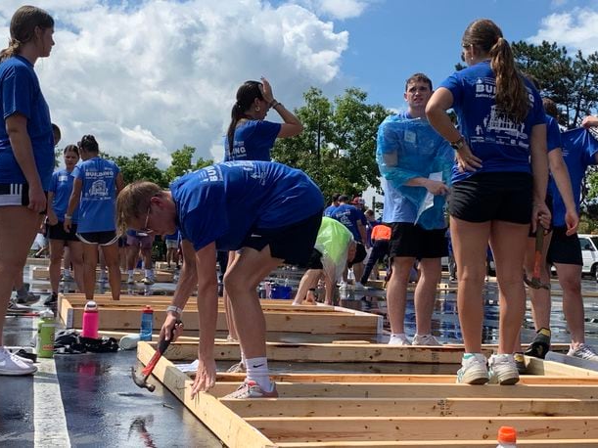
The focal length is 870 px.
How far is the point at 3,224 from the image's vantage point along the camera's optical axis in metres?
5.49

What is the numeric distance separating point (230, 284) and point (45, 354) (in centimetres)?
227

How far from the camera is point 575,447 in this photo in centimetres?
366

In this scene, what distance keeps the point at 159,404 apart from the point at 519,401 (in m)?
1.93

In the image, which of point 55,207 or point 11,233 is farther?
point 55,207

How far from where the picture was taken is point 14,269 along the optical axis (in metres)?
5.52

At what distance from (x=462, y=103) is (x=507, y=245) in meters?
0.87

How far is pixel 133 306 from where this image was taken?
9.02 m

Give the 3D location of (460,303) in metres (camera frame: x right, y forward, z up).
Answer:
(0.95, 5.12, -0.47)

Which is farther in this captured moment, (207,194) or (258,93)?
(258,93)

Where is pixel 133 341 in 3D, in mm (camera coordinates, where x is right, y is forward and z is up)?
(-1355, 7122, -966)

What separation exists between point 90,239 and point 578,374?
616 cm

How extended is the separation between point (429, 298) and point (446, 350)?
466 millimetres

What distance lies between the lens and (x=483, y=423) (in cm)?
393

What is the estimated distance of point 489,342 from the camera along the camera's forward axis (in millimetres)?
8397

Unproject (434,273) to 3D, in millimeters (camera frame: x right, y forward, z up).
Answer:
(1102, 7093, -403)

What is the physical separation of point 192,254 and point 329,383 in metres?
1.36

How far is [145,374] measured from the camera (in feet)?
16.4

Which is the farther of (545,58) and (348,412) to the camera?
(545,58)

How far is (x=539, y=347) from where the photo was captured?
22.1ft

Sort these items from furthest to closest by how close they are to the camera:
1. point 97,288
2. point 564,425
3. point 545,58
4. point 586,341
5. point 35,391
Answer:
point 545,58 > point 97,288 > point 586,341 > point 35,391 > point 564,425

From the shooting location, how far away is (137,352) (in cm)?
652

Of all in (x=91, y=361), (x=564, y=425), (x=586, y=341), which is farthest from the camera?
(x=586, y=341)
